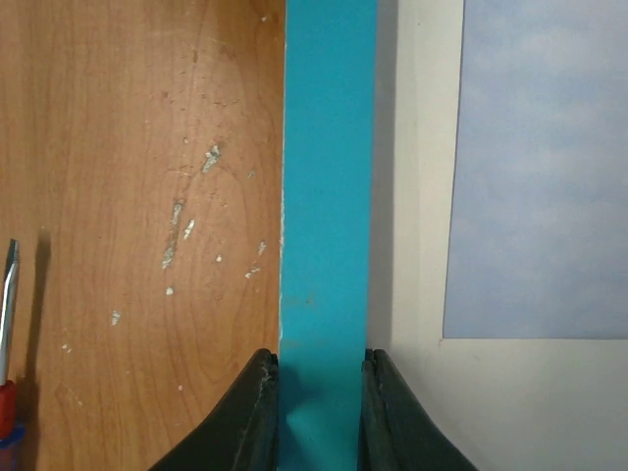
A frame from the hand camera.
(1) Estimate how far from the lens the white mat seen at column 422, row 245 is. [inches]
Solution: 7
(2) Determine the distance from the spot at pixel column 567, row 386 to the spot at pixel column 417, row 187. [inches]
Solution: 4
(3) For this image, is the spot at pixel column 382, row 388 less than 7 inches away from the camera? True or false?
Solution: True
(4) the spot at pixel column 56, row 61 further than 2.8 inches from cam
True or false?
Solution: True
(5) Can you tell how far the spot at pixel column 43, row 246 is from the camera? [inches]
Solution: 7
